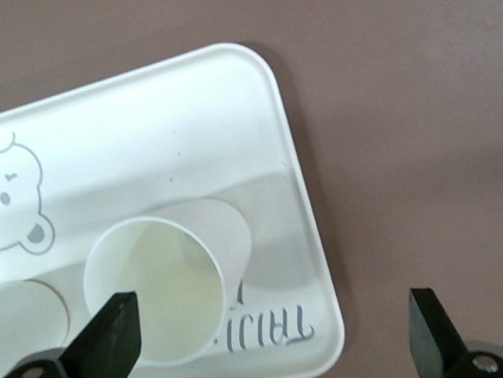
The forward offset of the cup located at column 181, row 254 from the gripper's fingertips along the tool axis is 14 centimetres.
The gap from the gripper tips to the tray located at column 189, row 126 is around 16 centimetres.
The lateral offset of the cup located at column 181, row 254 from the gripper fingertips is 7 centimetres to the left.
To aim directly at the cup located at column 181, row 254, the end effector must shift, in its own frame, down.
